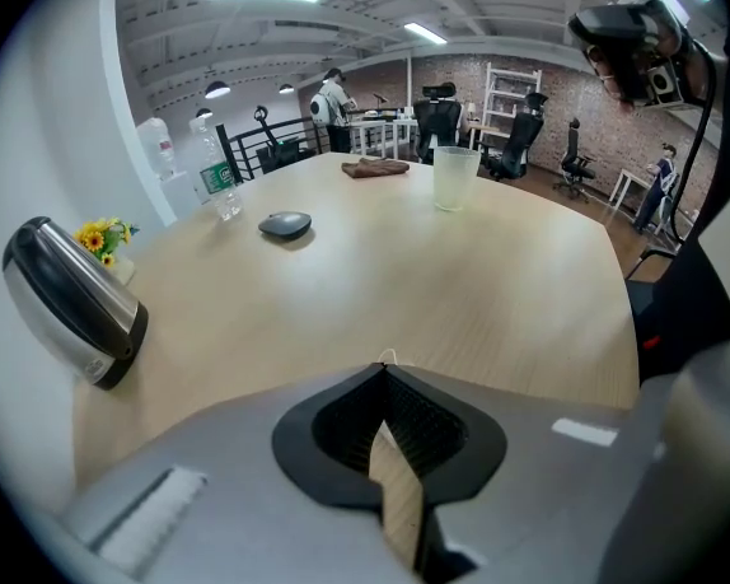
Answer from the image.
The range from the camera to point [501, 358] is 0.139 m.
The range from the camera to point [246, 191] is 0.500 m.
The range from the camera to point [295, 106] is 4.133 m.
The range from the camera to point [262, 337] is 0.180 m.
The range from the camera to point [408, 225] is 0.281 m.
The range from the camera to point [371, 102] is 3.769 m.
